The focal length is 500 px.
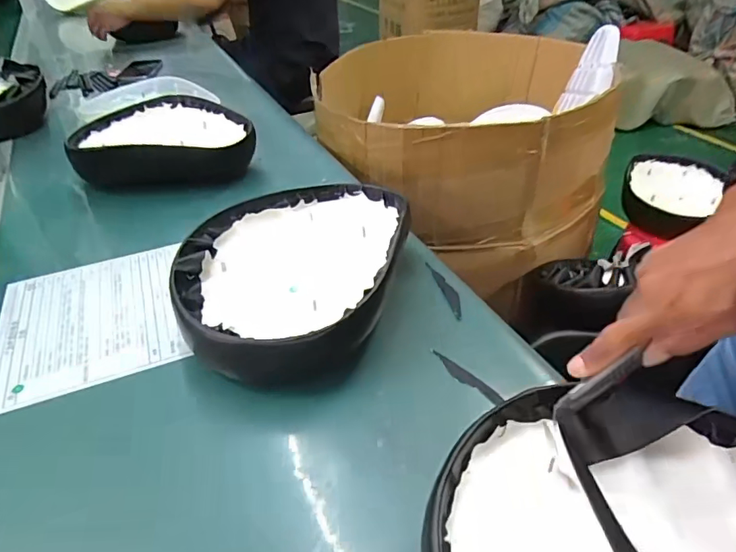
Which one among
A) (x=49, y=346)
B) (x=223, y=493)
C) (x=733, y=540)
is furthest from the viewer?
(x=49, y=346)

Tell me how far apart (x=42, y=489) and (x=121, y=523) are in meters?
0.076

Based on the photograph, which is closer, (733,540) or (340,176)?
(733,540)

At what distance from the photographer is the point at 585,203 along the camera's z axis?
100.4cm

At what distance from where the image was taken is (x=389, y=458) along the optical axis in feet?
1.323

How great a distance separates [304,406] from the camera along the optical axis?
44.0cm

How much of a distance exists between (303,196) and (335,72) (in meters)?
0.680

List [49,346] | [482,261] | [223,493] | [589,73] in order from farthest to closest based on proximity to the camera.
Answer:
[589,73], [482,261], [49,346], [223,493]

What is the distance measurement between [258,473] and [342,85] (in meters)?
1.039

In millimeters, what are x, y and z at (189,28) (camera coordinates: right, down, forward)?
(-581, -806, 1626)

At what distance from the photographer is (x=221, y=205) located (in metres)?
0.808

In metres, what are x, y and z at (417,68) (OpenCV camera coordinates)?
(0.131, -0.547, 1.316)

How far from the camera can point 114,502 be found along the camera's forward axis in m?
0.377

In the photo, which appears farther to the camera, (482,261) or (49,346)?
(482,261)

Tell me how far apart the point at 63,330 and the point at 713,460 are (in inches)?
23.32

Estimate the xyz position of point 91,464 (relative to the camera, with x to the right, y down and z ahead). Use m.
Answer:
(-0.223, 0.151, 0.402)

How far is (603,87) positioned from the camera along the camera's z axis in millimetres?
1078

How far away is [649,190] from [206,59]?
1163mm

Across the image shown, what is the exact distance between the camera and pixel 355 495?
382mm

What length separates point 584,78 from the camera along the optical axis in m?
1.128

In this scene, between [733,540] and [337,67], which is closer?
[733,540]

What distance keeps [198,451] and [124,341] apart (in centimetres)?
17.3

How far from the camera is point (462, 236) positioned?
0.917 metres
